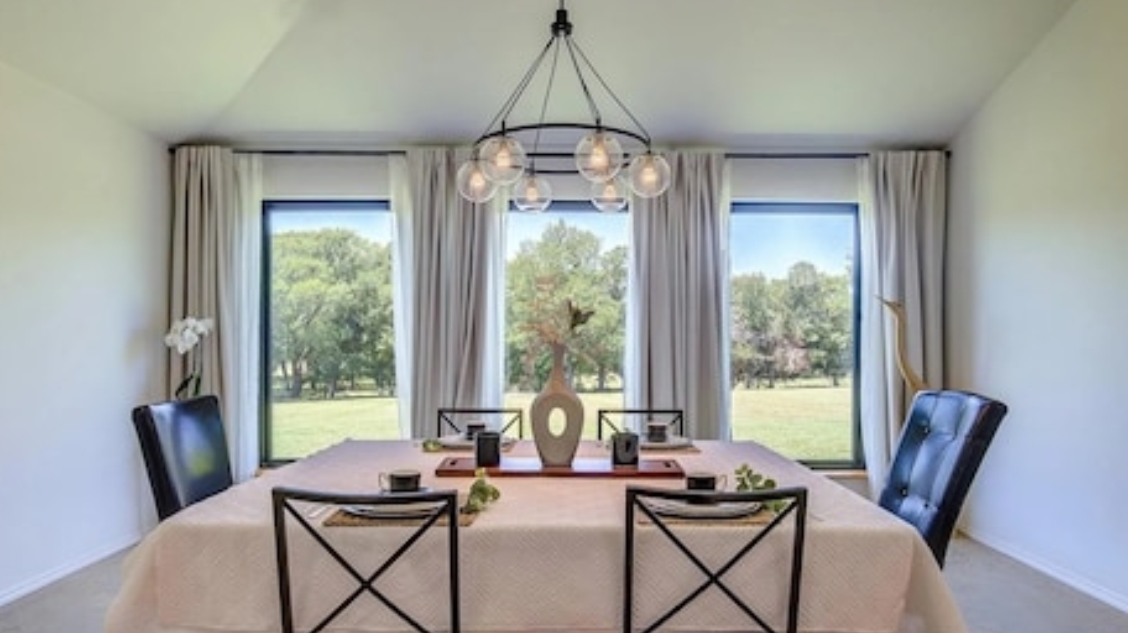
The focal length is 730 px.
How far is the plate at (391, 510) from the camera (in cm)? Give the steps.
Endpoints: (340, 512), (443, 509)
Actual size ~ 26.8 cm
Size in the image = sqrt((443 - 340)**2 + (512 - 509)**2) = 103 px
Distance from the camera = focal length * actual size / size in the image = 730 * 26.8 / 103 = 189.9 cm
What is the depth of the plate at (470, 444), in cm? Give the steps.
Endpoints: (425, 441), (518, 443)
Actual size ~ 39.0 cm
Size in the image = sqrt((518 - 425)**2 + (443 - 441)**2) = 93 px
Distance from the camera = focal length * actual size / size in the image = 730 * 39.0 / 93 = 306.1 cm
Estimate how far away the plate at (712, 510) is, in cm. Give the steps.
Endpoints: (646, 509), (761, 512)
Actual size ~ 30.8 cm
Size in the image = sqrt((761 - 646)**2 + (512 - 509)**2) = 115 px
Distance from the camera = focal length * actual size / size in the image = 730 * 30.8 / 115 = 195.5 cm
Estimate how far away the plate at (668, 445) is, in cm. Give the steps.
Endpoints: (639, 444), (695, 444)
Actual size ~ 23.0 cm
Size in the image = 695 - 639 = 56 px
Distance from the camera = focal length * actual size / size in the image = 730 * 23.0 / 56 = 299.8 cm
